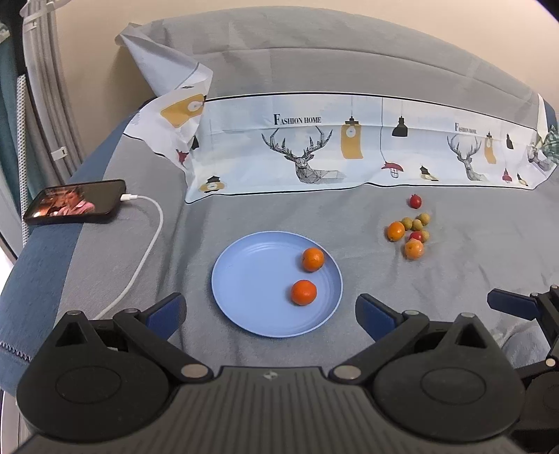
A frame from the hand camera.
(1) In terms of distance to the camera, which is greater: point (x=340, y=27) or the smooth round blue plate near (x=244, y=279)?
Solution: point (x=340, y=27)
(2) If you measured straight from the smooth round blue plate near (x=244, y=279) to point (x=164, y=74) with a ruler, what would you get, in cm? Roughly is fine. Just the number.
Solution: 50
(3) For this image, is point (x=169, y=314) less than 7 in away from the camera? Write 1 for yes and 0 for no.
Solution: 1
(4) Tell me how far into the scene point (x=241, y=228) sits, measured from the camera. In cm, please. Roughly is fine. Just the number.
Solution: 48
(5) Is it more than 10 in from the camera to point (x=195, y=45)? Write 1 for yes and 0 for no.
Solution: 1
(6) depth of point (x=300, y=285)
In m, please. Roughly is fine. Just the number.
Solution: 0.37
